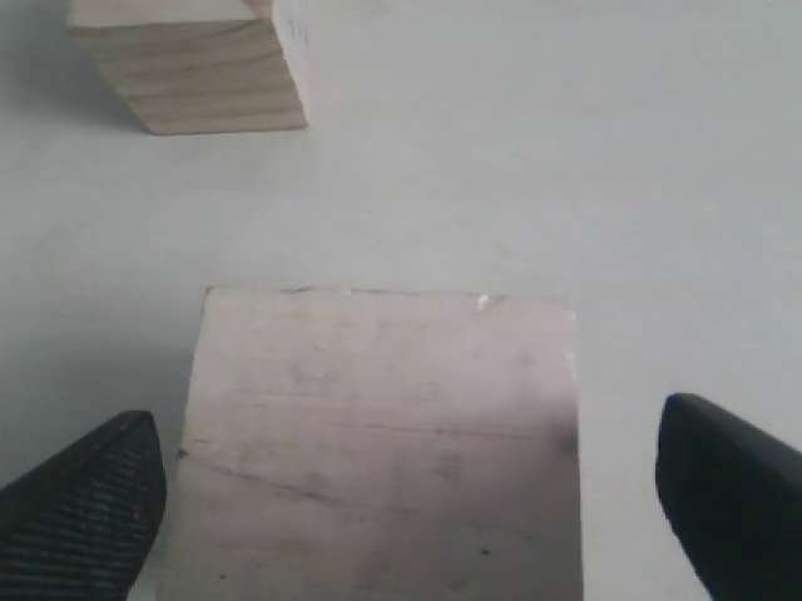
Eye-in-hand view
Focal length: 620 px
Figure out whether the tan cube at 196,65 lies left or right of the hand.
left

How much farther forward along the gripper's axis is the tan cube at 196,65 than the fingertips? Report lengths in centimetres. Leave out the unit.
10.9

In the eye-in-hand camera, how far vertically is the tan cube at 196,65 from the gripper's approach line? Report lengths in centimetres. Leave out the unit. Count down as positive.
-6.7

